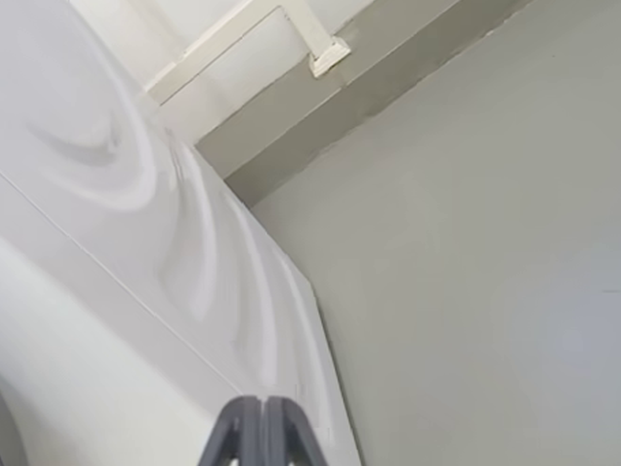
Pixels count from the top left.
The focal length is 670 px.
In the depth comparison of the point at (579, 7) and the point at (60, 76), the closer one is the point at (60, 76).
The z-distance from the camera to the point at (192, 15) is 1042 mm.
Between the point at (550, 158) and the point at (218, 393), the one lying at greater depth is the point at (550, 158).
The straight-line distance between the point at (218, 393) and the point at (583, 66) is 616 mm.
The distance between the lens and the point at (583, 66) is 816 mm.
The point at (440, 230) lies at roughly 766 mm from the camera.
